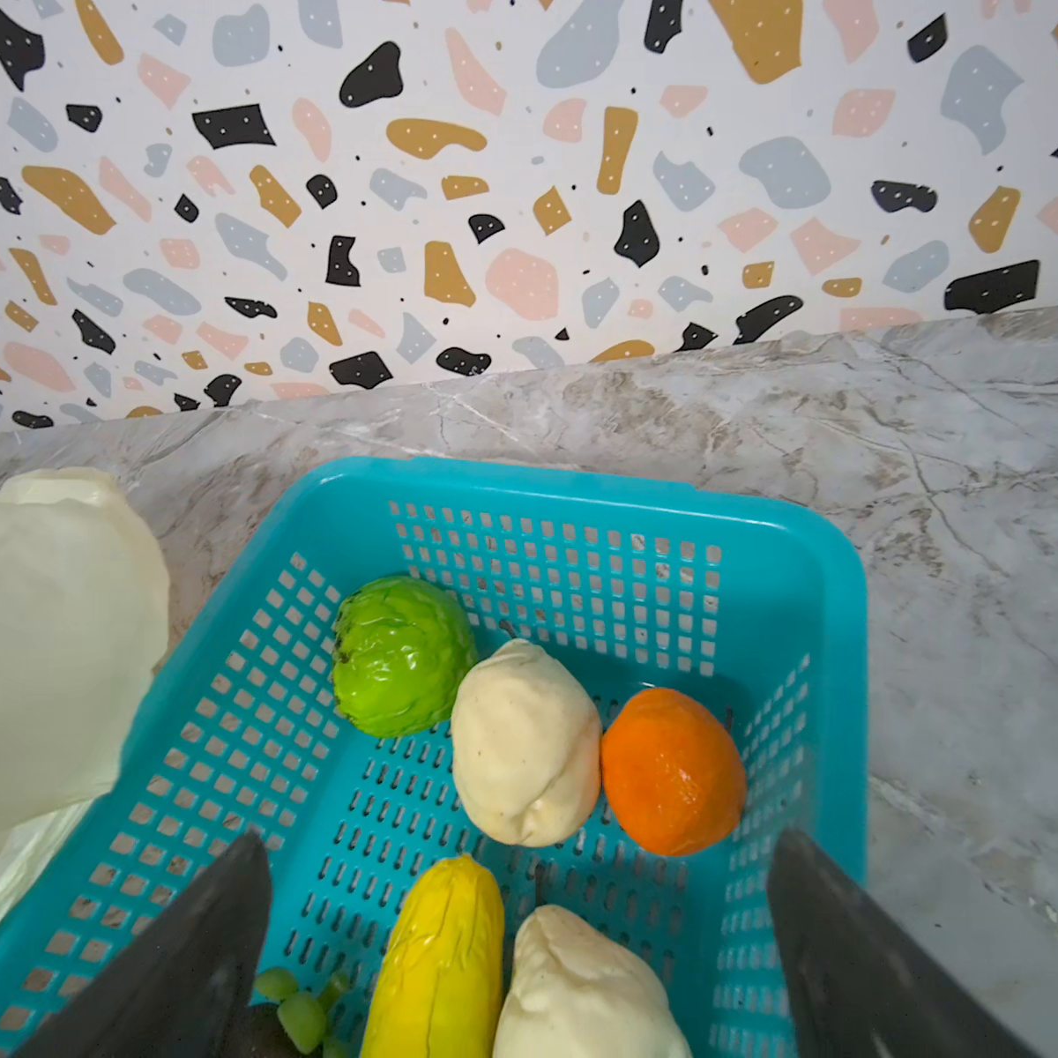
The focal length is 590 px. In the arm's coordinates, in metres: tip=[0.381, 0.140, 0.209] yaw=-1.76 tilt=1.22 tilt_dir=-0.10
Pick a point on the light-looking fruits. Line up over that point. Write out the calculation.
Light-looking fruits: at (525, 741)
Going straight down, the gripper lands at: (613, 978)
Gap right in the picture ≈ -0.026 m
Gap up in the picture ≈ 0.072 m
Picture right, in the arm's axes = (cos(yaw), sin(yaw)) = (cos(-1.76), sin(-1.76)) = (-0.188, -0.982)
Picture up, in the arm's axes = (-sin(yaw), cos(yaw)) = (0.982, -0.188)
Move = gap right · picture right + gap up · picture up = -0.026 · (-0.188, -0.982) + 0.072 · (0.982, -0.188) = (0.076, 0.012) m
Goal = tip + move = (0.381, 0.140) + (0.076, 0.012) = (0.457, 0.152) m
Distance to move = √(0.076² + 0.012²) = 0.077 m
Lined up to begin with (within 0.02 m)? 0.077 ≥ 0.02, so no
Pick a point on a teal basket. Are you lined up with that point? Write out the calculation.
Teal basket: at (602, 495)
Going straight down, the gripper lands at: (613, 978)
Gap right in the picture ≈ 0.019 m
Gap up in the picture ≈ 0.152 m
Picture right, in the arm's axes = (cos(yaw), sin(yaw)) = (cos(-1.76), sin(-1.76)) = (-0.188, -0.982)
Picture up, in the arm's axes = (-sin(yaw), cos(yaw)) = (0.982, -0.188)
Move = gap right · picture right + gap up · picture up = 0.019 · (-0.188, -0.982) + 0.152 · (0.982, -0.188) = (0.146, -0.047) m
Goal = tip + move = (0.381, 0.140) + (0.146, -0.047) = (0.527, 0.093) m
Distance to move = √(0.146² + (-0.047)²) = 0.153 m
Lined up (within 0.02 m)? 0.153 ≥ 0.02, so no
